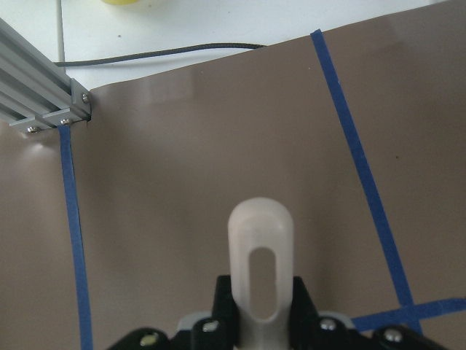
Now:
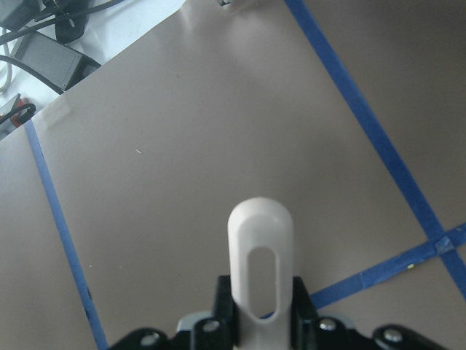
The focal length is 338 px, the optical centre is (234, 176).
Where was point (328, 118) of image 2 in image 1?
[65, 246]
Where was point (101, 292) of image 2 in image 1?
out of view
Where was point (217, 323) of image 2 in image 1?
on the gripper
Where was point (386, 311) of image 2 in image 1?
out of view
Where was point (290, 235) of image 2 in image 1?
moved
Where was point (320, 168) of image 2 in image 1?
[44, 283]
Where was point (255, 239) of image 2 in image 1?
moved
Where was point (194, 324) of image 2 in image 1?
on the gripper
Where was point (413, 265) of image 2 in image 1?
out of view
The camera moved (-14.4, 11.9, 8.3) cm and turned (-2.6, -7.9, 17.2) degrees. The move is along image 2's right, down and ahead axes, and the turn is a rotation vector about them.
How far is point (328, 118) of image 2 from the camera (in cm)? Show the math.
Match in image 1: (65, 246)
Lens distortion: small
Corrected for the turn = (65, 246) rotated by (2.6, 7.9, -17.2) degrees = (144, 264)
Shift in x = 144 − 328 = -184 px
Pixels from centre = 144 − 234 = -90 px
Depth = (focal length × move right − pixels from centre × move ahead) / shift = (338 × (-14.4) − (-90) × 8.3) / (-184) = (-4867.2 − (-747)) / (-184) = -4120.2 / (-184) = 22.4 cm
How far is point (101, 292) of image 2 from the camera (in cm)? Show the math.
Match in image 1: out of view, so can't triangulate
Estimated depth ≈ 26.6 cm
